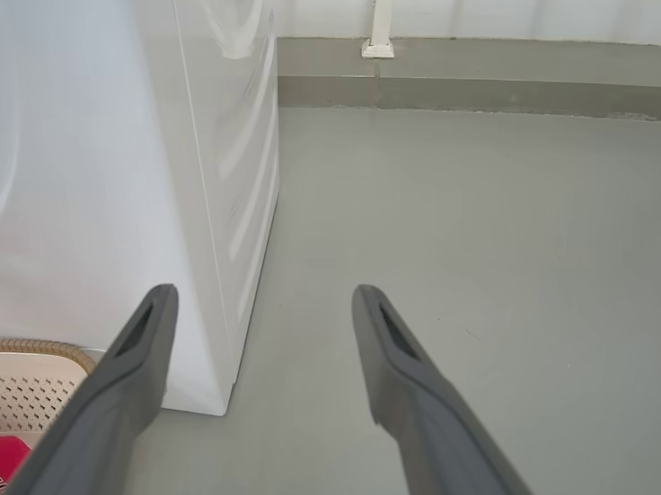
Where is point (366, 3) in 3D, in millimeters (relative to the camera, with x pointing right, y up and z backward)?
(93, 629, -1198)

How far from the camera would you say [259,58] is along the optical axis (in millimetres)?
529

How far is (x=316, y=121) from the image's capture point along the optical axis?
1097 millimetres

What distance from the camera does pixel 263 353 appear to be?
1.867 ft

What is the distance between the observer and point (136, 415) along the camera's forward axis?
0.08 metres

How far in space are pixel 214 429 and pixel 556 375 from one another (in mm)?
412

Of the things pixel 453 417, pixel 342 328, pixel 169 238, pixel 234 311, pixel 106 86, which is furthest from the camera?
pixel 342 328

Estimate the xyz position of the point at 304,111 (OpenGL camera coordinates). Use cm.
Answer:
(-6.5, 33.8, -113.7)

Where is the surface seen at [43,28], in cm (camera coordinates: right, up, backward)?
(-13.8, 10.8, -19.9)

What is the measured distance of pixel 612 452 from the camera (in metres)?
0.50

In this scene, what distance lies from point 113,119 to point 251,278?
0.37 m

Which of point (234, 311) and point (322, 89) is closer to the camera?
point (234, 311)

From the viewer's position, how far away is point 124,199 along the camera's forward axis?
0.27m

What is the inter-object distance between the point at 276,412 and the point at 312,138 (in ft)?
2.25

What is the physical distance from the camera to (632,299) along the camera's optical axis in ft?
2.25

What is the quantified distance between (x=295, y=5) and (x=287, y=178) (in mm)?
605

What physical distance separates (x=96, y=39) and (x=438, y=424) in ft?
0.73

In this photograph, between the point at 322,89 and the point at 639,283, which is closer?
the point at 639,283

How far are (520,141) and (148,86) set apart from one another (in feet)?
3.17

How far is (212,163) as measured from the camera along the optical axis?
0.35 meters

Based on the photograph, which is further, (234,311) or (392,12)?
(392,12)

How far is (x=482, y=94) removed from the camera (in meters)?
1.13

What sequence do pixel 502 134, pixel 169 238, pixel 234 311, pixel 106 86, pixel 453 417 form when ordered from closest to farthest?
pixel 453 417
pixel 106 86
pixel 169 238
pixel 234 311
pixel 502 134
